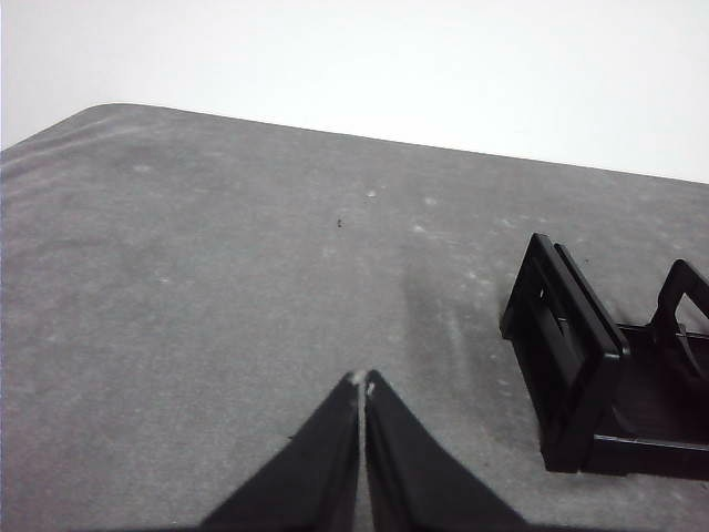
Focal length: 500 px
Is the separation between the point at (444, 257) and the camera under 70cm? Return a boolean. true
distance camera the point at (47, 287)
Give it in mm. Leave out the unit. 341
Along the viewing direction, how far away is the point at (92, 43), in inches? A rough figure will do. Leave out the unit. 26
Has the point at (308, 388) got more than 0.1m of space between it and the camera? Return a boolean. true
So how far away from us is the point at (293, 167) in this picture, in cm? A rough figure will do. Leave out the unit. 59
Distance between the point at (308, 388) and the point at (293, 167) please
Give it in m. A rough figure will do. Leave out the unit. 0.35
